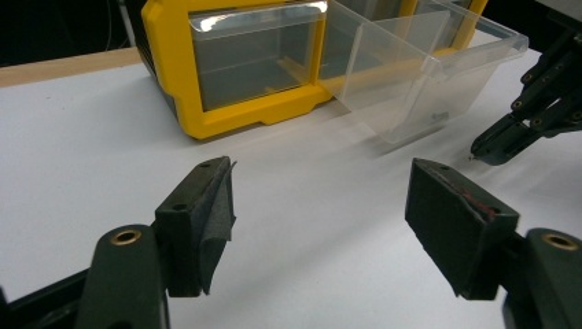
Which is at less depth: the drawer at pixel (413,76) or point (124,54)? The drawer at pixel (413,76) is closer to the camera.
Which is at less depth: point (7,239) or point (212,89)? Point (7,239) is closer to the camera.
Which is at less depth: the organizer at pixel (170,82) or point (91,95)? The organizer at pixel (170,82) is closer to the camera.
Which is at less depth: point (92,246) or point (330,40)? Point (92,246) is closer to the camera.
What's the distance from my viewpoint to point (157,255)? [inches] 2.4 inches, roughly.
I'm wondering how far point (157,255) is from the drawer at pixel (413,76). [inches] Straight line: 8.1 inches.
